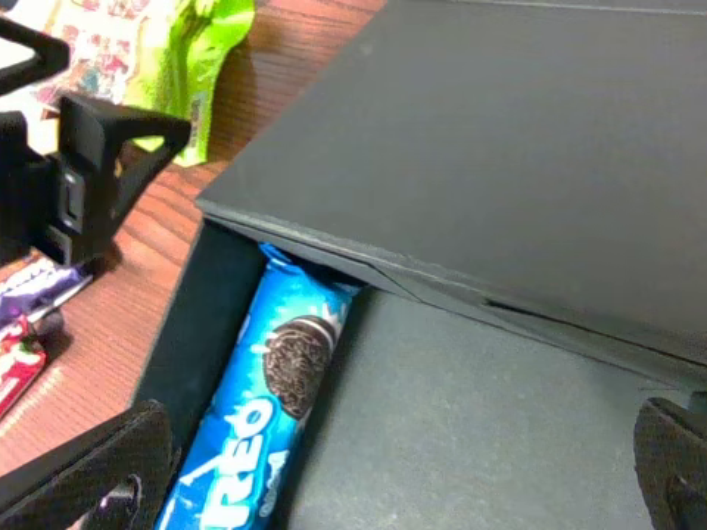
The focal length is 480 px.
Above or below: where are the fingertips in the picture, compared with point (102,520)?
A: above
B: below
A

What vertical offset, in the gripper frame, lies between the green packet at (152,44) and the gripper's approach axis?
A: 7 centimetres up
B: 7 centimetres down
A

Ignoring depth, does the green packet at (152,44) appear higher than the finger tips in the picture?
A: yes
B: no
A

